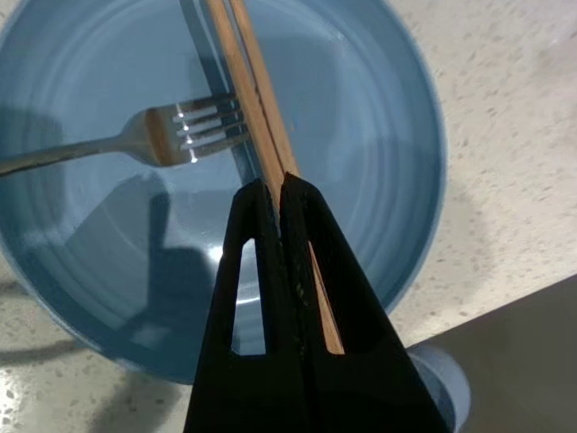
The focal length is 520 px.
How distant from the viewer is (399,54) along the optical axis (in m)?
0.257

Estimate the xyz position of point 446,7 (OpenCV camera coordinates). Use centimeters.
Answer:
(8.9, -11.9, 30.8)

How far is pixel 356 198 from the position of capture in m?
0.261

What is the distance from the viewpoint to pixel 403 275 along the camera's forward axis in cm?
24.2

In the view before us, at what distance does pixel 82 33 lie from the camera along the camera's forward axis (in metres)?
0.232

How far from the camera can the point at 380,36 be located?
0.259 meters

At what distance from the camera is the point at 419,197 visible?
0.253 meters

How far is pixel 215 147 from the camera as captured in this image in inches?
9.57

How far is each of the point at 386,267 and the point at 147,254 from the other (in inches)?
4.34

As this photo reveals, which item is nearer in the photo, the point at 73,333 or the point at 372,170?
the point at 73,333

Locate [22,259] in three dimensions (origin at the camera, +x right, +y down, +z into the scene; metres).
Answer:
(-0.105, 0.017, 0.194)

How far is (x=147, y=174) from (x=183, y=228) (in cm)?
3.0

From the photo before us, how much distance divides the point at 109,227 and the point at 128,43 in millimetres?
87

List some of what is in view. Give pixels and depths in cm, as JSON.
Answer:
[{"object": "fork", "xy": [49, 154], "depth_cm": 21.5}, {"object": "chopsticks", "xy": [241, 62], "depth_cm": 21.7}, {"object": "plate", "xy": [88, 62], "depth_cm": 23.3}]

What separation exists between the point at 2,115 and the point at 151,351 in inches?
4.60

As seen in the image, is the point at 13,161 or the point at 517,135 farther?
the point at 517,135

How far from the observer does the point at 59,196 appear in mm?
222
